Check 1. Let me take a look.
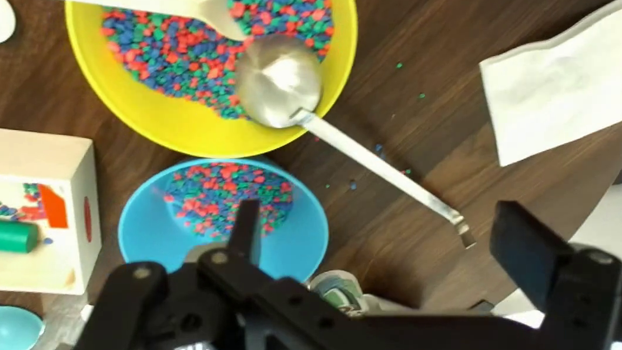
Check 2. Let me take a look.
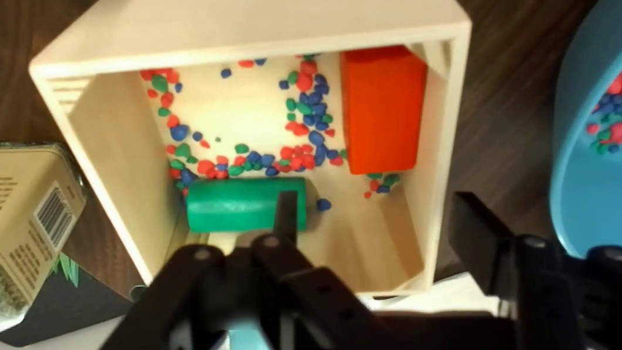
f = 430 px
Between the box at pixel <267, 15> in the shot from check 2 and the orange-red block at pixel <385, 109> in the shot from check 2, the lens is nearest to the box.
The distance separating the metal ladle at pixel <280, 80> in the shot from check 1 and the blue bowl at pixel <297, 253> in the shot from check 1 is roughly 187 millimeters.
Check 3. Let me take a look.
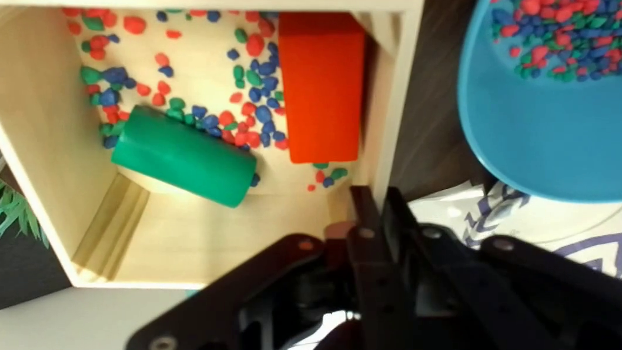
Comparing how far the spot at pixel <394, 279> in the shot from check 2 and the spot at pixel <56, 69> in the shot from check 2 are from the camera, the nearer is the spot at pixel <56, 69> in the shot from check 2.
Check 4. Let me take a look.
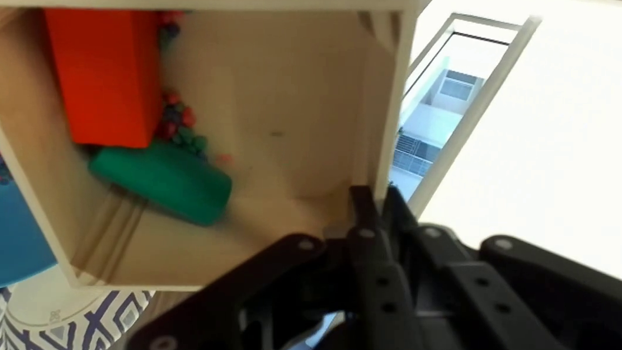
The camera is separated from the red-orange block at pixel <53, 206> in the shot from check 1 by 363 millimeters.
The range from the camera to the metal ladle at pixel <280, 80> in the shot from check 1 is 287 millimeters.
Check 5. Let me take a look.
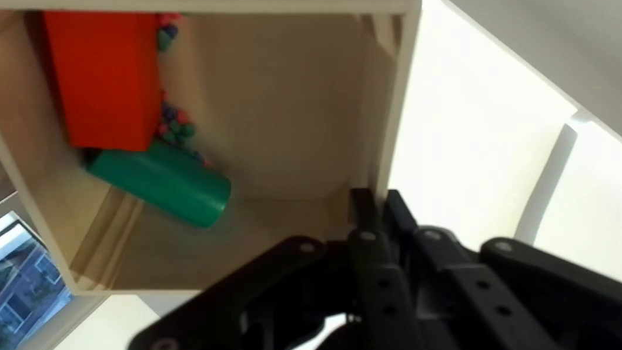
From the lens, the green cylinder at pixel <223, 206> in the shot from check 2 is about 217 millimeters away.
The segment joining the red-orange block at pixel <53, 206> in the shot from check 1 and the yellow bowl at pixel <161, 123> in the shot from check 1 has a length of 143 millimeters.
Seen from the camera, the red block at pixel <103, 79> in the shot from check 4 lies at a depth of 167 millimeters.
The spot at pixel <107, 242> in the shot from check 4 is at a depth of 205 millimeters.
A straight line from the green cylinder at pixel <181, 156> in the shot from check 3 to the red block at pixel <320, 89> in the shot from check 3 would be 75 millimeters long.
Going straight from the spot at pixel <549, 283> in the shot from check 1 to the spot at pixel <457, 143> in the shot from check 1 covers 299 millimeters.
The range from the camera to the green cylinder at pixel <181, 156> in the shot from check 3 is 197 millimeters.
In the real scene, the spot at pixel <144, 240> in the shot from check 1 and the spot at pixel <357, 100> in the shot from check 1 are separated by 225 millimeters, point to point.
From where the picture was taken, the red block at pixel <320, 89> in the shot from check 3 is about 166 millimeters away.
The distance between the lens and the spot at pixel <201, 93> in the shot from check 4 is 209 millimeters.
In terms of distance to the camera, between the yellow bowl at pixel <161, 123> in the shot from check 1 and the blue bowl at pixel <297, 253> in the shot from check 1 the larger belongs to the blue bowl.
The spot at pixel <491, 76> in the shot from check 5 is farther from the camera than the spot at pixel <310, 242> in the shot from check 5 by 1198 millimeters.
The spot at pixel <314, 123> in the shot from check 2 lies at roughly 210 millimeters from the camera.
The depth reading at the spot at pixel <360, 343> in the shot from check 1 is 77 millimeters.
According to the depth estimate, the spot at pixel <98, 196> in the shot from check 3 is 199 millimeters from the camera.
